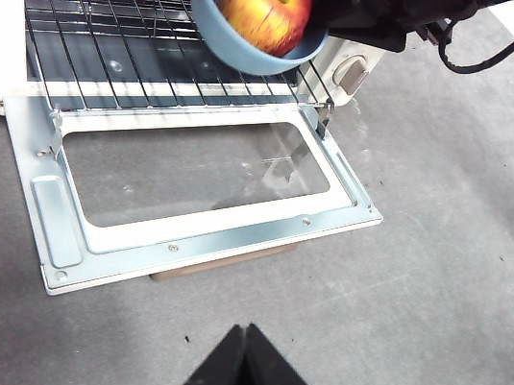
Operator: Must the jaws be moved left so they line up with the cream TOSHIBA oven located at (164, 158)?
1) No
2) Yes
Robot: 2) Yes
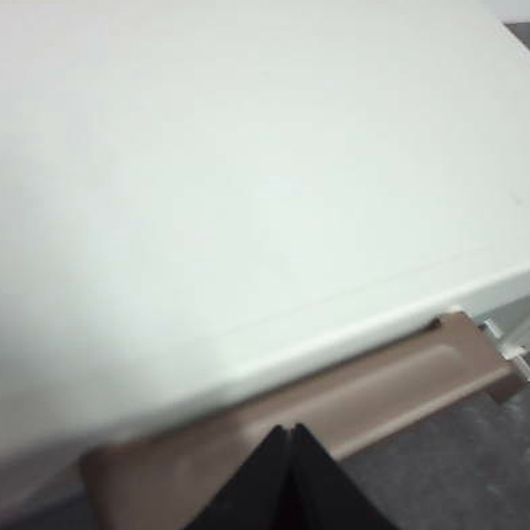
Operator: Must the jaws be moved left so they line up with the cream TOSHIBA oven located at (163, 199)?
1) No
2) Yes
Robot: 2) Yes
